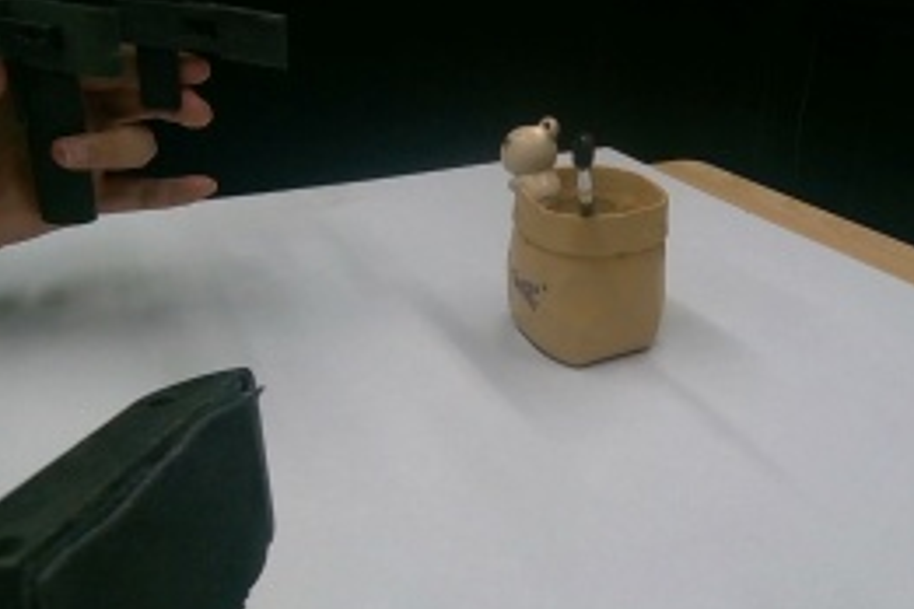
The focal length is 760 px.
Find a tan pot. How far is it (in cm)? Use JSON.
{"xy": [583, 257], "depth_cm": 33.6}
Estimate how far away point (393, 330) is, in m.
0.39
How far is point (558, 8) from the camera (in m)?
1.18
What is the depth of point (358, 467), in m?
0.30
